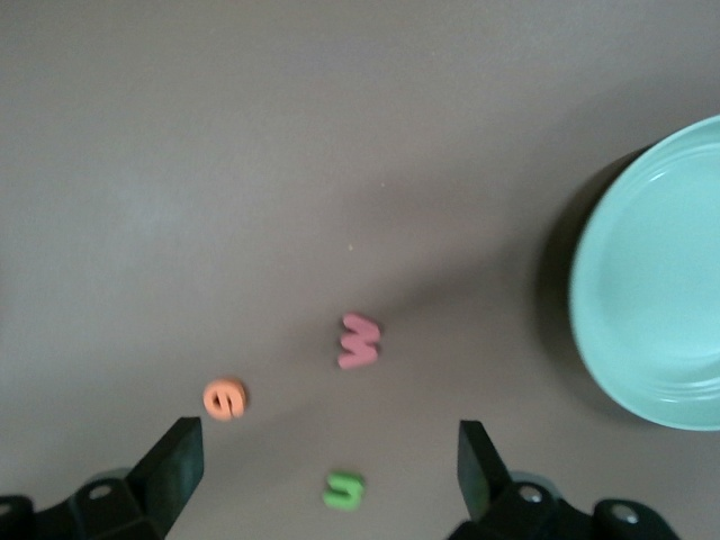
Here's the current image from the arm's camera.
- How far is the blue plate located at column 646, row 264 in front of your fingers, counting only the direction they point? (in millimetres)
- roughly 117 millimetres
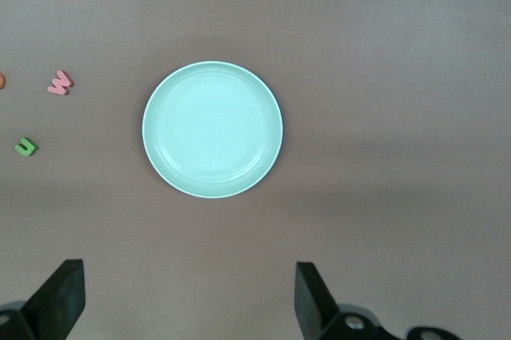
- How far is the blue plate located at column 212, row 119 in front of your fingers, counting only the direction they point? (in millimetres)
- roughly 367 millimetres
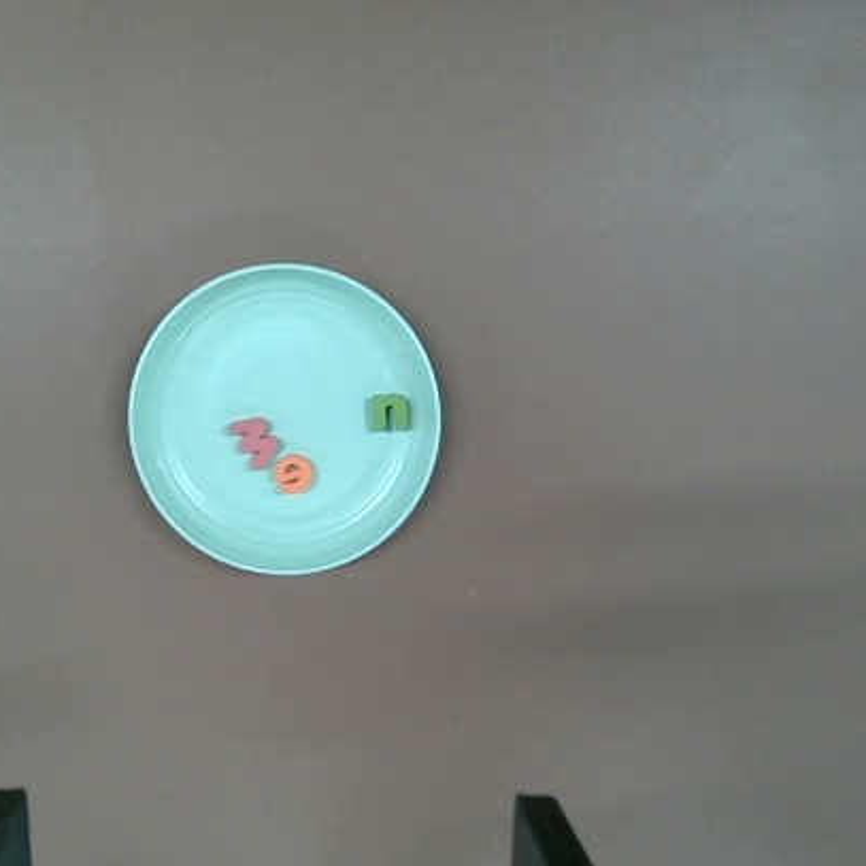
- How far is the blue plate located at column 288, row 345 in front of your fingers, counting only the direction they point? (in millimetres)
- roughly 384 millimetres
